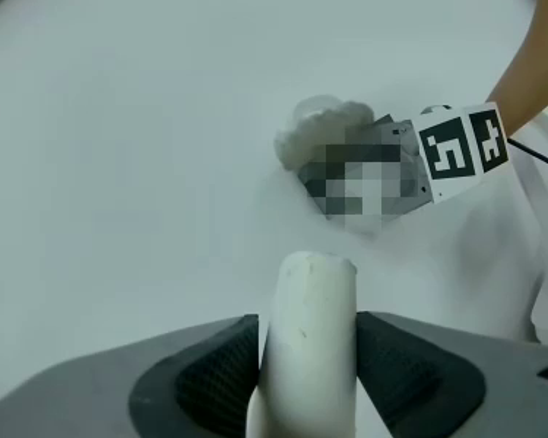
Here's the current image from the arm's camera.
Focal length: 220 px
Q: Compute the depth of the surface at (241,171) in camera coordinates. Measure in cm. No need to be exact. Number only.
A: 37
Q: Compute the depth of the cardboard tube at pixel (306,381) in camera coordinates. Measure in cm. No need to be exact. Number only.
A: 8
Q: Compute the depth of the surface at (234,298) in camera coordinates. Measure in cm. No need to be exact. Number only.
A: 36
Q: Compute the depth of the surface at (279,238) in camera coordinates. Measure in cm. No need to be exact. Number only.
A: 37
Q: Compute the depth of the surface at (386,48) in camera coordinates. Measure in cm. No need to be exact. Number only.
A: 40
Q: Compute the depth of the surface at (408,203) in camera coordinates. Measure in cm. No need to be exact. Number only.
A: 25
